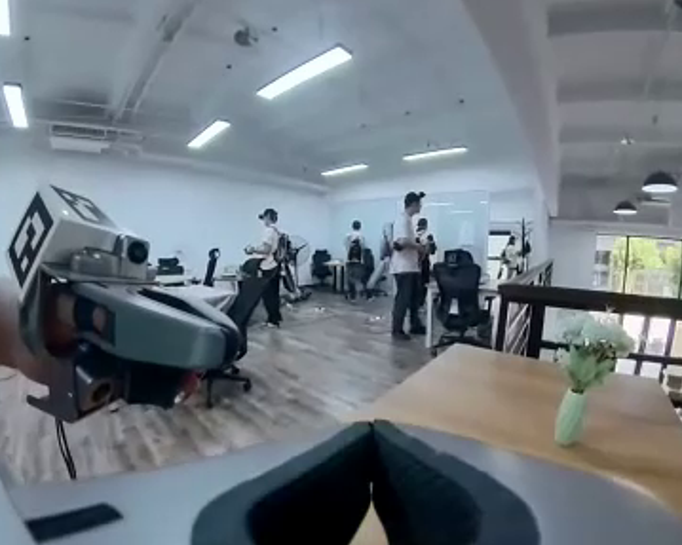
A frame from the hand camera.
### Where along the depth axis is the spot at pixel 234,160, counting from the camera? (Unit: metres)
5.33 meters

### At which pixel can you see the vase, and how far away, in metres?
580,414, 0.43 meters

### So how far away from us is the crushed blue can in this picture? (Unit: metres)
Crushed blue can not found

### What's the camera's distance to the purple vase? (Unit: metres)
Purple vase not found

